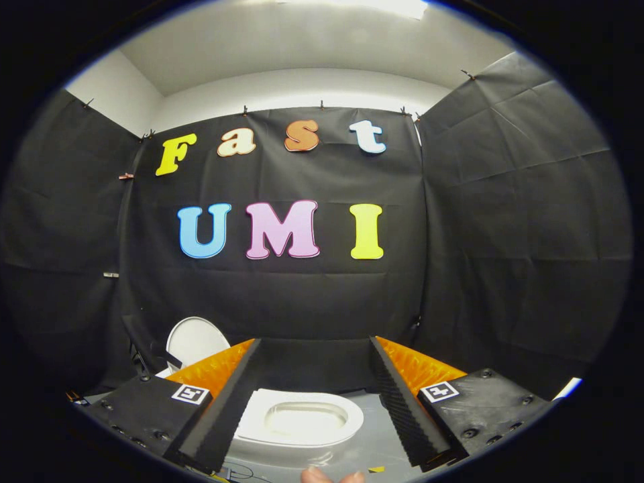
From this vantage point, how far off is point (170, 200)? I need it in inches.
41.4 inches
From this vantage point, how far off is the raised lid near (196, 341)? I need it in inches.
19.3 inches
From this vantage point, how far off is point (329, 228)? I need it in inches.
42.5 inches
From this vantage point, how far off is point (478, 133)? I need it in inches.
27.2 inches
